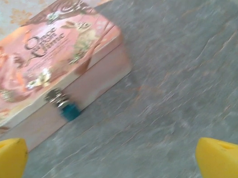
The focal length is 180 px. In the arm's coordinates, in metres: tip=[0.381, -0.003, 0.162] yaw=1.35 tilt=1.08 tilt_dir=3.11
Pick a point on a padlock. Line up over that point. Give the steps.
Padlock: at (70, 110)
Spot straight below the gripper: (152, 174)
Offset right in the picture ≈ -0.098 m
Offset up in the picture ≈ 0.080 m
Picture right, in the arm's axes = (cos(yaw), sin(yaw)) = (cos(1.35), sin(1.35)) = (0.219, 0.976)
Picture up, in the arm's axes = (-sin(yaw), cos(yaw)) = (-0.976, 0.219)
Move = offset right × picture right + offset up × picture up = -0.098 × (0.219, 0.976) + 0.080 × (-0.976, 0.219) = (-0.100, -0.078) m
New position = tip + move = (0.381, -0.003) + (-0.100, -0.078) = (0.281, -0.081) m
Length of the move = √((-0.100)² + (-0.078)²) = 0.127 m
Lined up before the move (within 0.02 m)? 0.127 ≥ 0.02, so no
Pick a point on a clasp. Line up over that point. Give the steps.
Clasp: at (56, 96)
Spot straight below the gripper: (152, 174)
Offset right in the picture ≈ -0.100 m
Offset up in the picture ≈ 0.085 m
Picture right, in the arm's axes = (cos(yaw), sin(yaw)) = (cos(1.35), sin(1.35)) = (0.219, 0.976)
Picture up, in the arm's axes = (-sin(yaw), cos(yaw)) = (-0.976, 0.219)
Move = offset right × picture right + offset up × picture up = -0.100 × (0.219, 0.976) + 0.085 × (-0.976, 0.219) = (-0.105, -0.079) m
New position = tip + move = (0.381, -0.003) + (-0.105, -0.079) = (0.276, -0.082) m
Length of the move = √((-0.105)² + (-0.079)²) = 0.131 m
Lined up before the move (within 0.02 m)? 0.131 ≥ 0.02, so no
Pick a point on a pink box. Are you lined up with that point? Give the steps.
Pink box: at (45, 72)
Spot straight below the gripper: (152, 174)
Offset right in the picture ≈ -0.112 m
Offset up in the picture ≈ 0.115 m
Picture right, in the arm's axes = (cos(yaw), sin(yaw)) = (cos(1.35), sin(1.35)) = (0.219, 0.976)
Picture up, in the arm's axes = (-sin(yaw), cos(yaw)) = (-0.976, 0.219)
Move = offset right × picture right + offset up × picture up = -0.112 × (0.219, 0.976) + 0.115 × (-0.976, 0.219) = (-0.137, -0.084) m
New position = tip + move = (0.381, -0.003) + (-0.137, -0.084) = (0.244, -0.087) m
Length of the move = √((-0.137)² + (-0.084)²) = 0.161 m
Lined up (within 0.02 m)? 0.161 ≥ 0.02, so no
